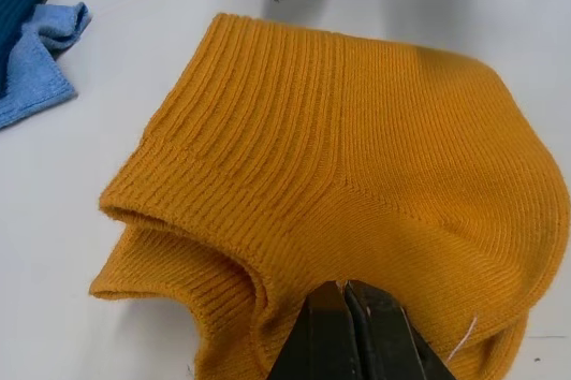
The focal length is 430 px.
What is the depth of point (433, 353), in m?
0.071
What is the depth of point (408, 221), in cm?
10.7
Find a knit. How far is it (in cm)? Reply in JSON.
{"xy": [307, 158], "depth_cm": 10.9}
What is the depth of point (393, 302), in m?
0.085
